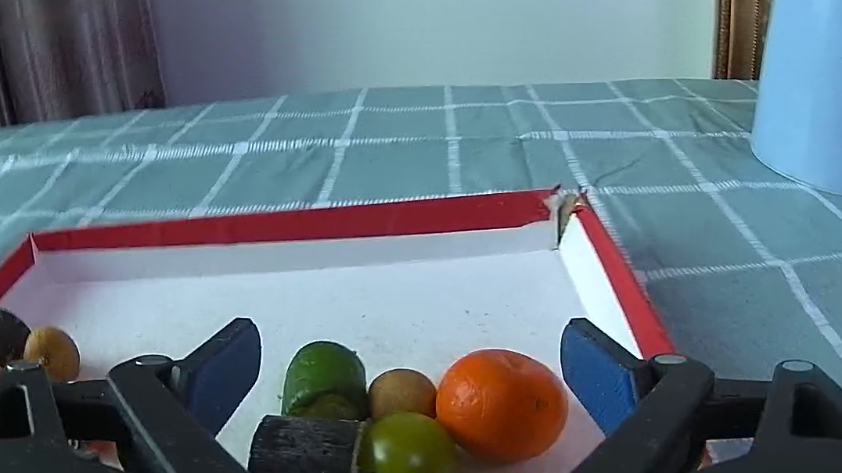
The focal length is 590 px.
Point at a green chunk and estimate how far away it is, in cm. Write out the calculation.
Position in the image: (324, 367)
Opposite edges: (285, 376), (366, 382)
Size in pixels = sqrt((366 - 285)**2 + (382 - 376)**2) = 81 px
True size ~ 3.0 cm
Depth = focal length * true size / size in pixels = 590 * 3.0 / 81 = 21.9 cm
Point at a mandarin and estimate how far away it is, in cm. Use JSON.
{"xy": [502, 403], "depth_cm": 17.8}
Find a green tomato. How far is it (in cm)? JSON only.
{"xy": [411, 452], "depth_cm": 16.5}
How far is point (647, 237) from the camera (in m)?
0.322
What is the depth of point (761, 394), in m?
0.080
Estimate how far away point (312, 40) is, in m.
1.190
